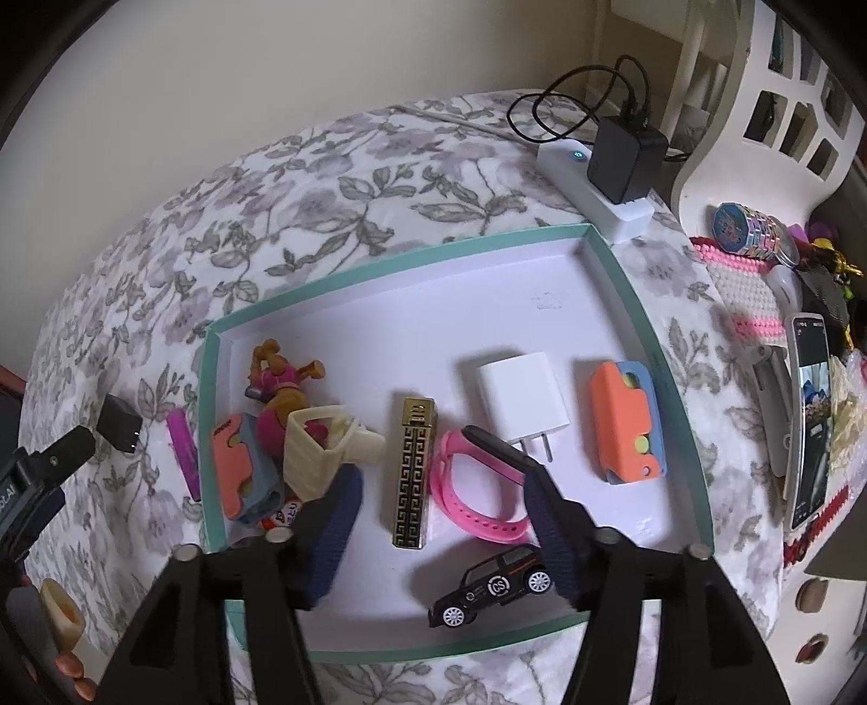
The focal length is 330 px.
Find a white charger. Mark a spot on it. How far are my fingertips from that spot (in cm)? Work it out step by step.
Where the fingertips would meet: pixel (442, 474), depth ~ 12.9 cm
White charger: pixel (523, 398), depth ~ 16.8 cm
Forward = object depth - fingertip depth = 16.8 - 12.9 = 3.9 cm
Right of the fingertips ~ 4.2 cm
Down from the fingertips ~ -2.8 cm
Distance = sqrt(forward**2 + right**2 + down**2) = sqrt(3.9**2 + 4.2**2 + (-2.8)**2) = 6.4 cm
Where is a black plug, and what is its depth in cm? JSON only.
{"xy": [623, 157], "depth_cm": 16.9}
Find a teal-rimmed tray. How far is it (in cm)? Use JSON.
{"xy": [677, 423], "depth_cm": 16.1}
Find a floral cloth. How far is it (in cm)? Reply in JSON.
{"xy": [352, 179], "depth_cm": 28.3}
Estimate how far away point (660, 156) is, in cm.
16.1
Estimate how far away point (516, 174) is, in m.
0.265
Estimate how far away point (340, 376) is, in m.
0.212
